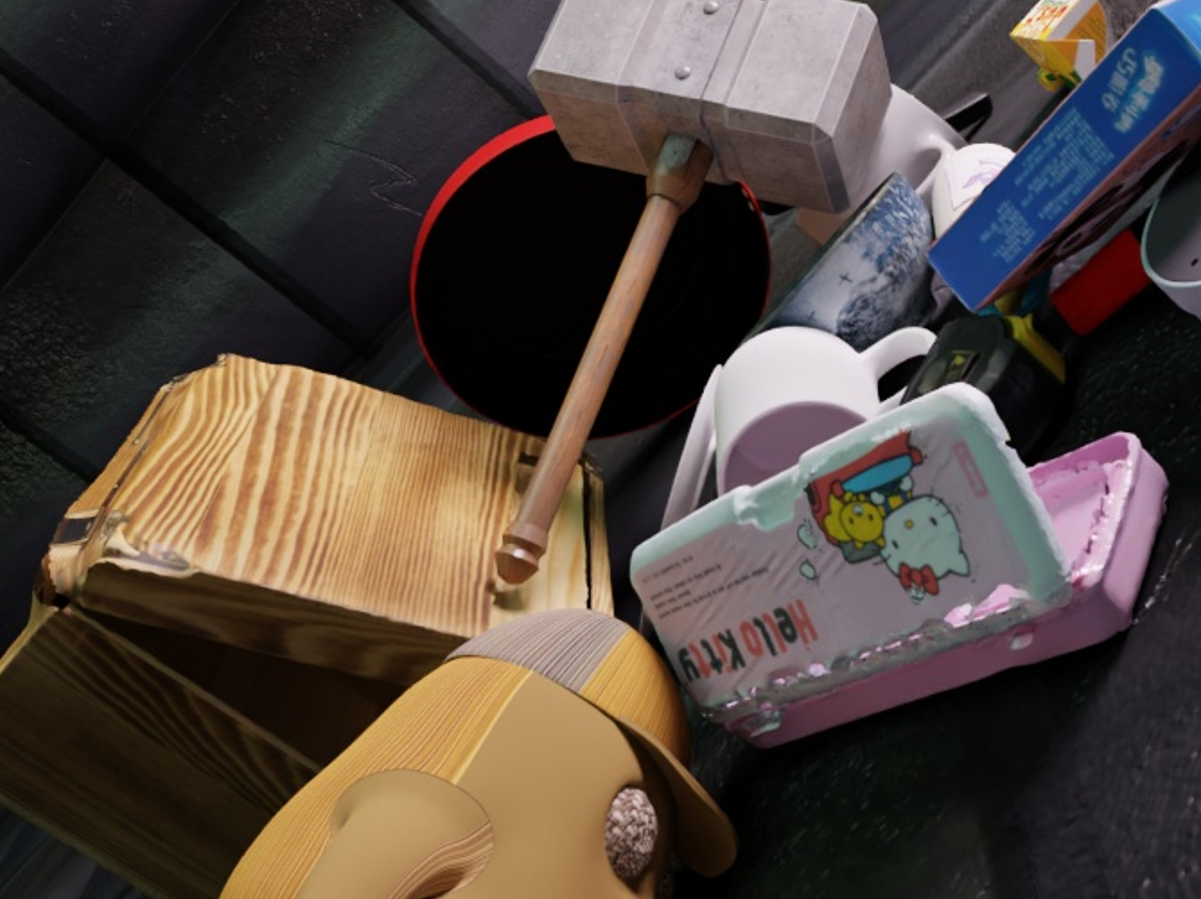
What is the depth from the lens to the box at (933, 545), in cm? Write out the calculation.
Opposite edges: (654, 637), (1161, 470)
True size across the view ≈ 18.1 cm
Size in the image = √((1161 − 654)² + (637 − 470)²) = 534 px
Focal length ≈ 1650 px
Distance = focal length × true size / size in the image = 1650 × 18.1 / 534 = 55.9 cm
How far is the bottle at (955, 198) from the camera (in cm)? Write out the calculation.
Opposite edges: (1006, 146), (939, 303)
True size across the view ≈ 7.5 cm
Size in the image = √((1006 − 939)² + (303 − 146)²) = 171 px
Distance = focal length × true size / size in the image = 1650 × 7.5 / 171 = 72.4 cm
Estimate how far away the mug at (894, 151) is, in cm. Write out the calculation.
Opposite edges: (930, 107), (820, 244)
True size across the view ≈ 9.4 cm
Size in the image = √((930 − 820)² + (244 − 107)²) = 176 px
Distance = focal length × true size / size in the image = 1650 × 9.4 / 176 = 88.1 cm
